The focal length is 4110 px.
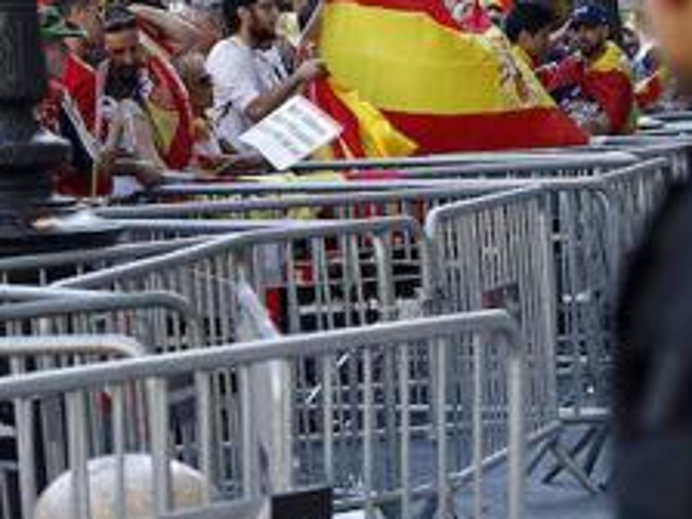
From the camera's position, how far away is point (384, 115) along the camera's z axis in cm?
1742

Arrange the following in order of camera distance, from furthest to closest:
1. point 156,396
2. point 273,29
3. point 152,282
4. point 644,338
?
point 273,29 → point 152,282 → point 156,396 → point 644,338

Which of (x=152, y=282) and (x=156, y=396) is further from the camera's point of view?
(x=152, y=282)

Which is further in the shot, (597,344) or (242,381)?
(597,344)

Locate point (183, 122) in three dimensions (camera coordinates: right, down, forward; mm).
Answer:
(-611, -518, 15520)

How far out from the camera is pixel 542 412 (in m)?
11.9

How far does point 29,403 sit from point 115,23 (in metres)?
8.82

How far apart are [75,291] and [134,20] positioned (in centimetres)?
681

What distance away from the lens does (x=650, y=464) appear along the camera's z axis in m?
2.87

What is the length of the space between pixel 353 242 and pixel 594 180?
74.8 inches

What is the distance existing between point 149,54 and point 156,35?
4.12ft

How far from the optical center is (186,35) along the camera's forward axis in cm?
1689

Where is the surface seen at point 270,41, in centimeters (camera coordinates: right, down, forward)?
(-33, -94, 1771)

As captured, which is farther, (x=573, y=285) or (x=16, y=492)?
(x=573, y=285)

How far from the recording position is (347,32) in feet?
57.4

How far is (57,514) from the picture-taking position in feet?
21.3

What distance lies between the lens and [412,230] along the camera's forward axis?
1139 centimetres

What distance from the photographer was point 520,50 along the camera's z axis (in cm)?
1917

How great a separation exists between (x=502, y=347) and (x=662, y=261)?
15.7 feet

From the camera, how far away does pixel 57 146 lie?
12155 millimetres

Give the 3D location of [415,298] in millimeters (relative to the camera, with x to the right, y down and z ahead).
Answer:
(191, 106, 11282)

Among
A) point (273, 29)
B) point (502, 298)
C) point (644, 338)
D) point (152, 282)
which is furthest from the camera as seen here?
point (273, 29)

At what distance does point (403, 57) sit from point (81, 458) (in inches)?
438
